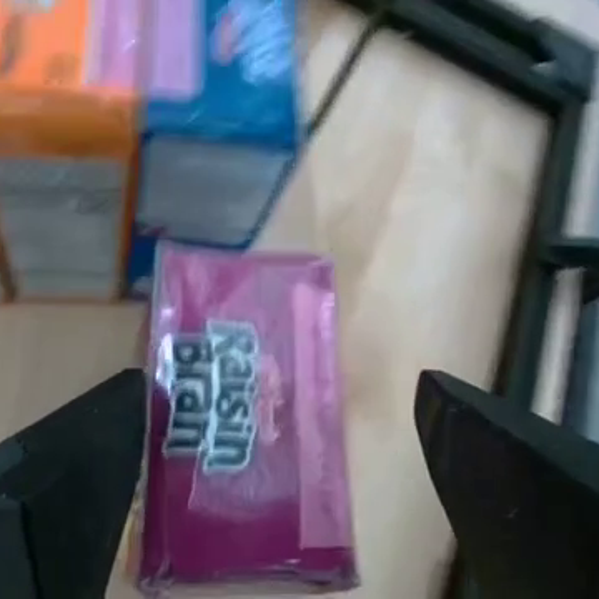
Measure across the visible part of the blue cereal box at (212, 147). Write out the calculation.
Actual size: about 4.0 cm
Opposite edges: (142, 142), (296, 154)
Size in the image = sqrt((296 - 142)^2 + (154 - 142)^2) = 154 px
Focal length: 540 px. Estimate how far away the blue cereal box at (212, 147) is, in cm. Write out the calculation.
Depth = focal length * actual size / size in the image = 540 * 4.0 / 154 = 14.0 cm
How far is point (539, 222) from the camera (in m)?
0.362
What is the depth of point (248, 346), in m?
0.114
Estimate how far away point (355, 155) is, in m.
0.363
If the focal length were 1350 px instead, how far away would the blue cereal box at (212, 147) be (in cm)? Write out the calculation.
Depth = focal length * actual size / size in the image = 1350 * 4.0 / 154 = 35.1 cm
